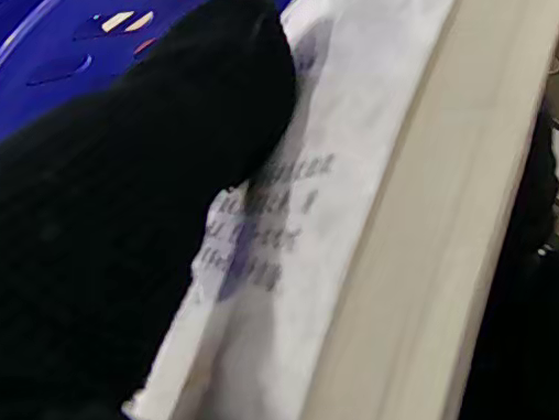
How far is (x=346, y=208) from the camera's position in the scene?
2.75 inches

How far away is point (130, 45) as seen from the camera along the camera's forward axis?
196 mm

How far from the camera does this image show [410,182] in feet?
0.218

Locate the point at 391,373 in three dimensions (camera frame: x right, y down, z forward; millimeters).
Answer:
(12, 17, 63)

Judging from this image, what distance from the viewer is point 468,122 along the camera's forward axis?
68 millimetres

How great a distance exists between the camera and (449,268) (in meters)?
0.065

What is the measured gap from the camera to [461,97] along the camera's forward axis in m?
0.068

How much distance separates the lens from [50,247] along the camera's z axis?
2.51 inches

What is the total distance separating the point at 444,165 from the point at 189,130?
0.033 m

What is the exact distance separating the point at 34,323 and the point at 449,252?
4.3cm

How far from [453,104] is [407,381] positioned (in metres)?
0.031

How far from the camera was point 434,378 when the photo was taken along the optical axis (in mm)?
62

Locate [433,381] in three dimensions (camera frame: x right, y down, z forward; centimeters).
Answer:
(1.6, 1.8, 6.2)

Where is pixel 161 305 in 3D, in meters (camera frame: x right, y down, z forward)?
(-0.014, 0.011, 0.073)

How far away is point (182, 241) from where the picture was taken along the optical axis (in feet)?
0.246
